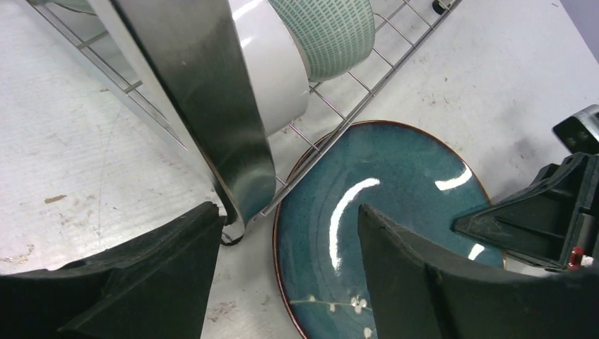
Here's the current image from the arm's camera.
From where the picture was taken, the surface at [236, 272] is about 23 centimeters away.
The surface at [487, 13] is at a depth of 42 centimeters.
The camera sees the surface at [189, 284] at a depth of 11 centimeters.
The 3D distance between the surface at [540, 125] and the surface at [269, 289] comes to 40 centimeters.
